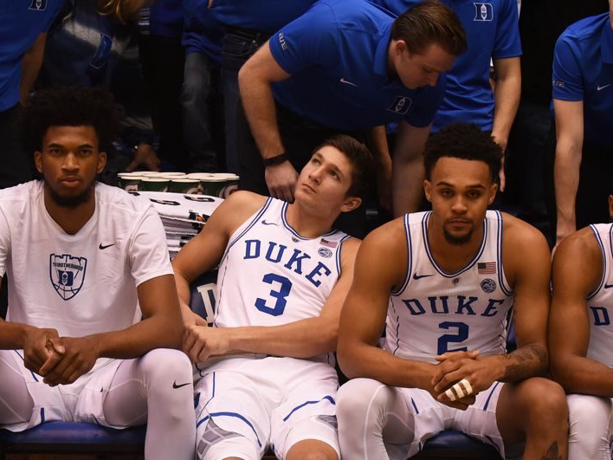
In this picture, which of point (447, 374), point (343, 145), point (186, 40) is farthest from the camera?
point (186, 40)

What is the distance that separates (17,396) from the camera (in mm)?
6886

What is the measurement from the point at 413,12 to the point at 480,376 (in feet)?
5.79

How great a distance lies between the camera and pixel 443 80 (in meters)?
8.62

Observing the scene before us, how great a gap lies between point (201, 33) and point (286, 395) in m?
3.57

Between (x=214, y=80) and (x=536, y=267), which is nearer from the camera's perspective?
(x=536, y=267)

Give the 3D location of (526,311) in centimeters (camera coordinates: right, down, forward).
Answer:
(69, 25, 720)

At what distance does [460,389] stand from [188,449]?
85 cm

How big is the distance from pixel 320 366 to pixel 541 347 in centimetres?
104

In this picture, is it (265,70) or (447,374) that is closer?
(447,374)

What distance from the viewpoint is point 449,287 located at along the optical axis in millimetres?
7384

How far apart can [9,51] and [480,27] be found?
1.93 metres

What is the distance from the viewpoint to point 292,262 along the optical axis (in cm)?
820

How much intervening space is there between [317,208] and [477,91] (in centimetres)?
168

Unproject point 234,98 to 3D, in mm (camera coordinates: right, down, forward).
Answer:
(-308, -561, 9857)

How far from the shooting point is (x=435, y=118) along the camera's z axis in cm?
952

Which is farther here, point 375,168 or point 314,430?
point 375,168

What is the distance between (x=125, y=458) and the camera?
852 centimetres

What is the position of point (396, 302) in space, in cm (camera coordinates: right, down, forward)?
(29, 24, 753)

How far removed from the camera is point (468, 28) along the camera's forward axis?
9453 mm

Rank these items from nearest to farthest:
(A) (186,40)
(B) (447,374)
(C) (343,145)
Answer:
(B) (447,374) → (C) (343,145) → (A) (186,40)

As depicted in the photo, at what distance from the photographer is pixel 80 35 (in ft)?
34.5

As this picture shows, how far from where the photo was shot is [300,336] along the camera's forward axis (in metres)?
7.74
